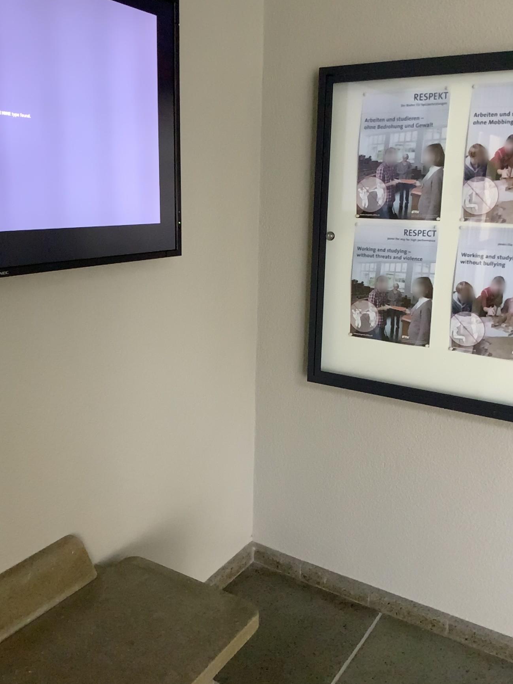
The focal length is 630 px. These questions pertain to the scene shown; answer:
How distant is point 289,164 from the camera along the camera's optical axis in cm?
234

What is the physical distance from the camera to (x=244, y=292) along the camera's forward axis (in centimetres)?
247

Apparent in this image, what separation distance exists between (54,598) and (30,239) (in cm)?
99

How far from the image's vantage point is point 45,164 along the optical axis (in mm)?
1484

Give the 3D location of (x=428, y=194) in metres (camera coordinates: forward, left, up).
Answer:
(2.08, -0.57, 0.49)

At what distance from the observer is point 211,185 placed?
220 centimetres

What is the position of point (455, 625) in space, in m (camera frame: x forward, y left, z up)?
(2.33, -0.73, -1.03)

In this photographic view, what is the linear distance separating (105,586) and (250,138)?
1.60 meters

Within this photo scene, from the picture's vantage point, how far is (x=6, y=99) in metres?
1.37

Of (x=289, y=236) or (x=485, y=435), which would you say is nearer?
(x=485, y=435)

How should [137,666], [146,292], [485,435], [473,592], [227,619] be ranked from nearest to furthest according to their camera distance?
[137,666] < [227,619] < [146,292] < [485,435] < [473,592]

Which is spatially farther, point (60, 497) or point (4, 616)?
point (60, 497)

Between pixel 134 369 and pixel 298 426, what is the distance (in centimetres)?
83

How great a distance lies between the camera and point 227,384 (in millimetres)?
2468

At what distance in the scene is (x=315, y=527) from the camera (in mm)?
2606

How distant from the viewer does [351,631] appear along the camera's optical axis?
2.32m

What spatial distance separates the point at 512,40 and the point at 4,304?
5.32 feet

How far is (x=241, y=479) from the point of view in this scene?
8.69 ft

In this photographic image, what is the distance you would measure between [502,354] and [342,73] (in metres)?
1.08

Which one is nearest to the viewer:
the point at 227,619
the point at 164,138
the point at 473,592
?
the point at 227,619

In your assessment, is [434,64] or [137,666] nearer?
[137,666]

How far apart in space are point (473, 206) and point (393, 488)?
1066mm

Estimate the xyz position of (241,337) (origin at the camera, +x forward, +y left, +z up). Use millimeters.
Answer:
(2497, 59, 19)
